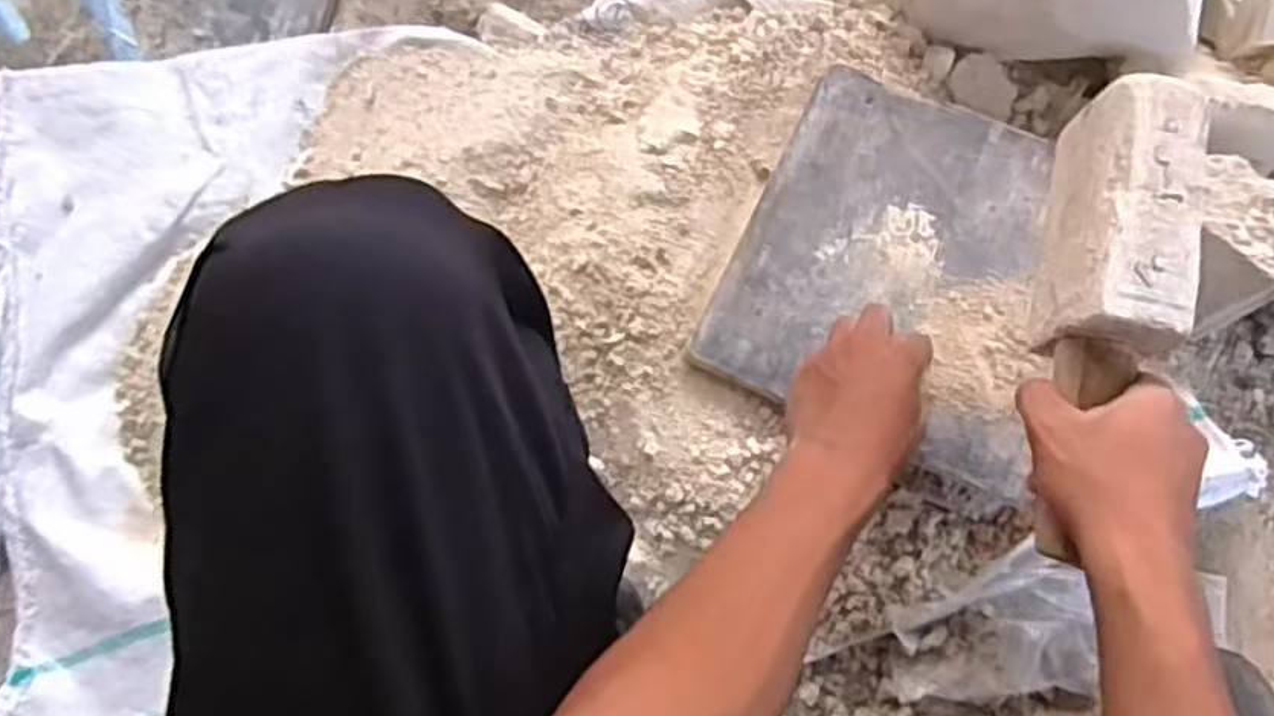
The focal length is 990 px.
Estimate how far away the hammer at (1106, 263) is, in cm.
51.7
